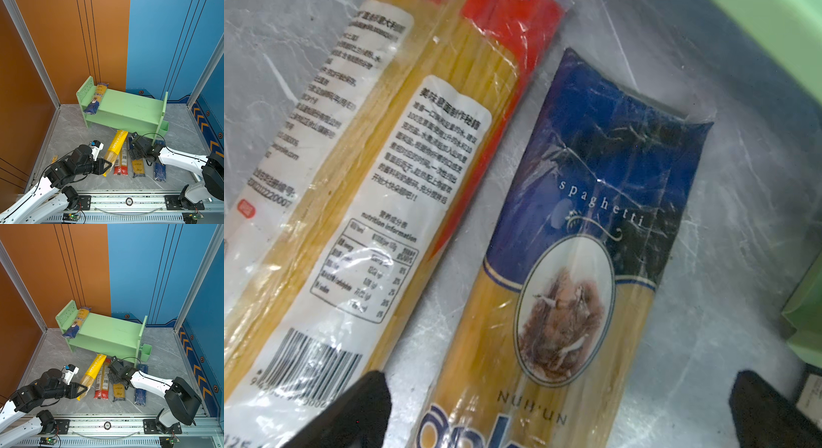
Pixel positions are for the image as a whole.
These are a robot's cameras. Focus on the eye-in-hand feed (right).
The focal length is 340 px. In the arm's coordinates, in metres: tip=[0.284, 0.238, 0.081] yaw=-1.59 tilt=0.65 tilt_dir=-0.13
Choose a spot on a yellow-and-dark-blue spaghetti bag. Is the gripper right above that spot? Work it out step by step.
Yellow-and-dark-blue spaghetti bag: at (574, 243)
Going straight down, the gripper lands at: (553, 351)
Offset right in the picture: about 0.009 m
Offset up in the picture: about 0.039 m
Picture right, in the arm's axes = (cos(yaw), sin(yaw)) = (cos(-1.59), sin(-1.59)) = (-0.019, -1.000)
Picture up, in the arm's axes = (-sin(yaw), cos(yaw)) = (1.000, -0.019)
Move = offset right * picture right + offset up * picture up = 0.009 * (-0.019, -1.000) + 0.039 * (1.000, -0.019) = (0.039, -0.010) m
Goal = tip + move = (0.284, 0.238) + (0.039, -0.010) = (0.323, 0.228) m
Distance to move = sqrt(0.039^2 + (-0.010)^2) = 0.040 m
Lined up (within 0.02 m)? 0.040 >= 0.02, so no
